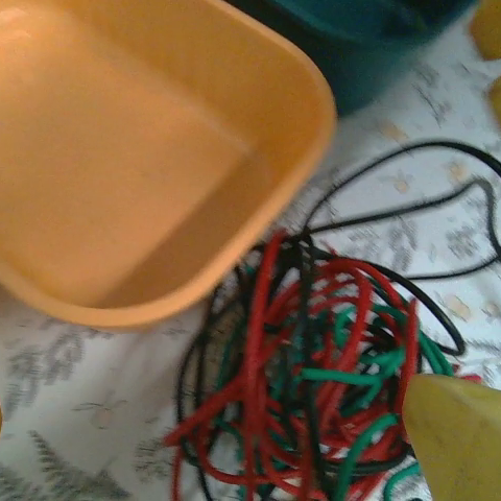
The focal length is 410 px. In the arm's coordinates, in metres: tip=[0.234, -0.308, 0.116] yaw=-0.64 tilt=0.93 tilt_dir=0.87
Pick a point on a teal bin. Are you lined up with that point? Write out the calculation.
Teal bin: pixel (363, 42)
Spot straight below the gripper: (186, 424)
Error right in the image ≈ 0.083 m
Error up in the image ≈ 0.164 m
Image right, in the arm's axes = (cos(yaw), sin(yaw)) = (cos(-0.64), sin(-0.64)) = (0.802, -0.597)
Image up, in the arm's axes = (-sin(yaw), cos(yaw)) = (0.597, 0.802)
Move = error right × image right + error up × image up = 0.083 × (0.802, -0.597) + 0.164 × (0.597, 0.802) = (0.164, 0.082) m
New position = tip + move = (0.234, -0.308) + (0.164, 0.082) = (0.398, -0.226) m
Length of the move = √(0.164² + 0.082²) = 0.183 m
Lined up (within 0.02 m)? 0.183 ≥ 0.02, so no
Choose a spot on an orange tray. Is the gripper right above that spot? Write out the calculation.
Orange tray: pixel (103, 148)
Spot straight below the gripper: (186, 424)
Error right in the image ≈ -0.046 m
Error up in the image ≈ 0.146 m
Image right, in the arm's axes = (cos(yaw), sin(yaw)) = (cos(-0.64), sin(-0.64)) = (0.802, -0.597)
Image up, in the arm's axes = (-sin(yaw), cos(yaw)) = (0.597, 0.802)
Move = error right × image right + error up × image up = -0.046 × (0.802, -0.597) + 0.146 × (0.597, 0.802) = (0.050, 0.145) m
New position = tip + move = (0.234, -0.308) + (0.050, 0.145) = (0.284, -0.163) m
Length of the move = √(0.050² + 0.145²) = 0.153 m
Lined up (within 0.02 m)? 0.153 ≥ 0.02, so no
